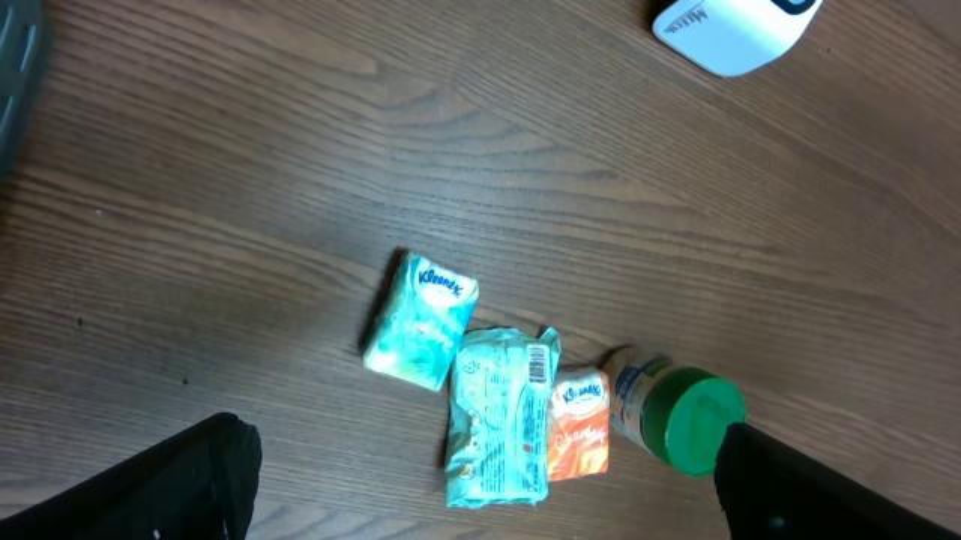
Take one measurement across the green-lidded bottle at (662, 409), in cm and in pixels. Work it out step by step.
Physical size ≈ 6.0 cm
Endpoints: (641, 445), (689, 367)
Apparent size = sqrt((689 - 641)^2 + (445 - 367)^2) = 92 px
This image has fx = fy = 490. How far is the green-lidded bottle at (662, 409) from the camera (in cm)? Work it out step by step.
Distance from the camera = focal length * physical size / apparent size = 490 * 6.0 / 92 = 32.0 cm
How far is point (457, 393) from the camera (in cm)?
32.0
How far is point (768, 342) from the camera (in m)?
0.436
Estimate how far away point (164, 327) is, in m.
0.276
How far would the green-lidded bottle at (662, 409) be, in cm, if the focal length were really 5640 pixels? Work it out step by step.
Distance from the camera = focal length * physical size / apparent size = 5640 * 6.0 / 92 = 367.8 cm
